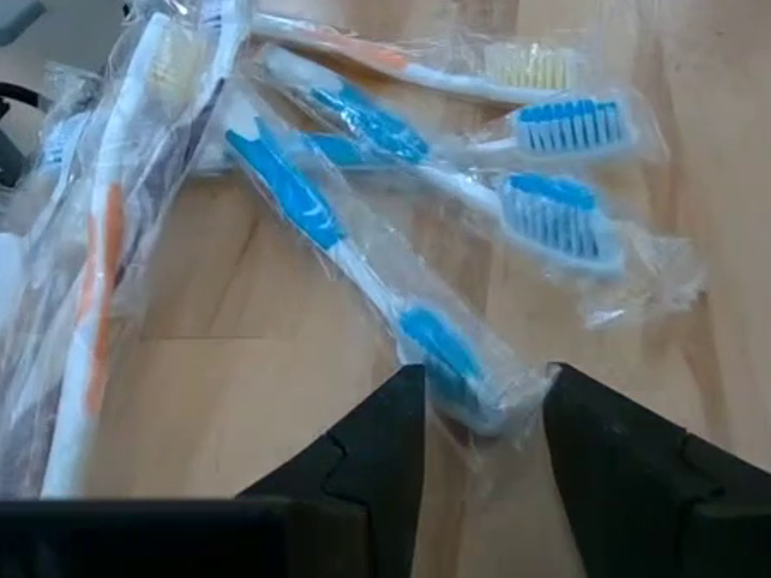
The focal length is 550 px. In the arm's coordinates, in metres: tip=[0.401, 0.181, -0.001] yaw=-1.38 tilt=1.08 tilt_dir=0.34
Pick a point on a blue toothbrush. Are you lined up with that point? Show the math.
Blue toothbrush: at (300, 194)
Spot straight below the gripper: (482, 383)
Error right in the image: about -0.043 m
Error up in the image: about 0.057 m
Image right, in the arm's axes = (cos(yaw), sin(yaw)) = (cos(-1.38), sin(-1.38)) = (0.190, -0.982)
Image up, in the arm's axes = (-sin(yaw), cos(yaw)) = (0.982, 0.190)
Move = error right * image right + error up * image up = -0.043 * (0.190, -0.982) + 0.057 * (0.982, 0.190) = (0.048, 0.053) m
Goal = tip + move = (0.401, 0.181) + (0.048, 0.053) = (0.449, 0.234) m
Distance to move = sqrt(0.048^2 + 0.053^2) = 0.072 m
Lined up (within 0.02 m)? 0.072 >= 0.02, so no
